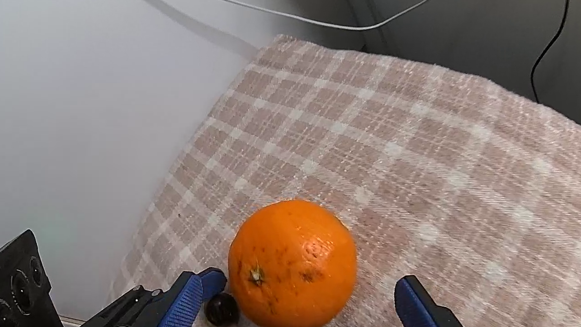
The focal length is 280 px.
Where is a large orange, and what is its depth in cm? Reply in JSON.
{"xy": [293, 256], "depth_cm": 12.5}
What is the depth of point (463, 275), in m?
0.128
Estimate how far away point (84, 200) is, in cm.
23.6
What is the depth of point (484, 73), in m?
0.279
